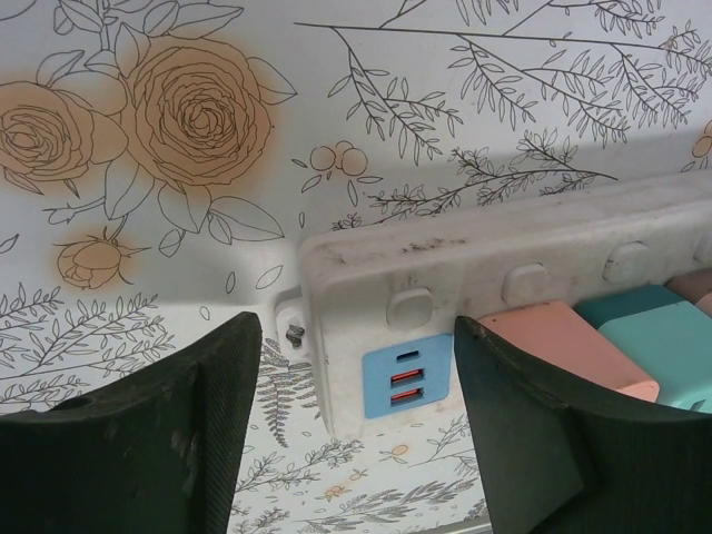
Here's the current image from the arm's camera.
the depth at the strip located at (478, 245) (cm)? Roughly is fine.
14 centimetres
How far is point (282, 177) from me, looking through this camera (cm)? Roughly is fine.
14 centimetres
Quick check: how far is point (282, 177) from the strip located at (478, 245) (cm)? Roughly is fine.
7 centimetres
Could you estimate how far point (105, 407) is from the camera (cm)? Roughly is fine.
7 centimetres
If you measured from the camera, would point (395, 261) or point (625, 253) be closer?
point (395, 261)
Point (345, 289) vs point (106, 374), which is nearer the lens?
point (345, 289)
